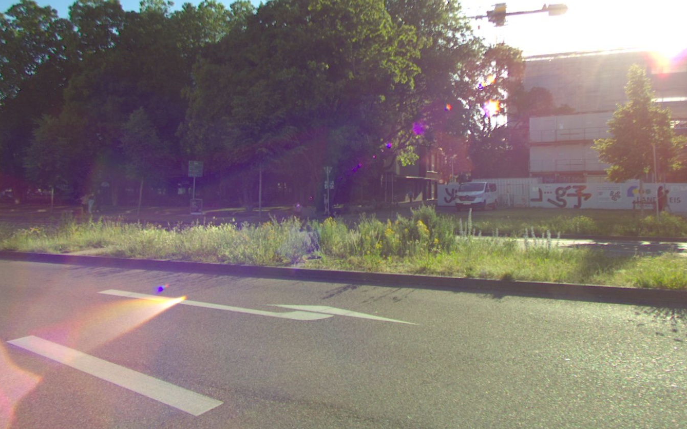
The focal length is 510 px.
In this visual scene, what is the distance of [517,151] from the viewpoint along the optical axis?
59.0 meters

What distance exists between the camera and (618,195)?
3919 centimetres

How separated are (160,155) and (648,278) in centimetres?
3181

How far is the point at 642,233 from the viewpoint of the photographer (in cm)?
1755

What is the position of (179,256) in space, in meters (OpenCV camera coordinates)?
(-3.27, 0.82, 10.16)

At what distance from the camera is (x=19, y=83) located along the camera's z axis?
4391 cm

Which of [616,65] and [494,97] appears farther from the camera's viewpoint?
[616,65]

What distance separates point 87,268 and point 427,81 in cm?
4176

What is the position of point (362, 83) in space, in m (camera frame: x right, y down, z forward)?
(1.20, -8.06, 31.97)

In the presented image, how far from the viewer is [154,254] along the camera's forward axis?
391 inches

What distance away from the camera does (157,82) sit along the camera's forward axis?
4219 centimetres

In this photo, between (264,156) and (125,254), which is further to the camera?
(264,156)

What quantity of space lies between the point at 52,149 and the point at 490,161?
40513 millimetres

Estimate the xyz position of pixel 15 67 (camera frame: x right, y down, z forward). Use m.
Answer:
(-29.47, -12.81, 43.95)

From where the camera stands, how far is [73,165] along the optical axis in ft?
134

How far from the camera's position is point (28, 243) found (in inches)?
489

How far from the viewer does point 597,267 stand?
831cm

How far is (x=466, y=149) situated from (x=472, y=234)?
47326mm

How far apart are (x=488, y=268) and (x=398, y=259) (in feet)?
5.24

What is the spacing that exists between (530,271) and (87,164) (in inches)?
1546

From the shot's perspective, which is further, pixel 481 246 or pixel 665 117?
pixel 665 117

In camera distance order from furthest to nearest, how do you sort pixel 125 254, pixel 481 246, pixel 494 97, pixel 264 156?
pixel 494 97 > pixel 264 156 > pixel 125 254 > pixel 481 246

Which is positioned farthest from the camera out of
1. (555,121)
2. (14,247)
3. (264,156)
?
(555,121)
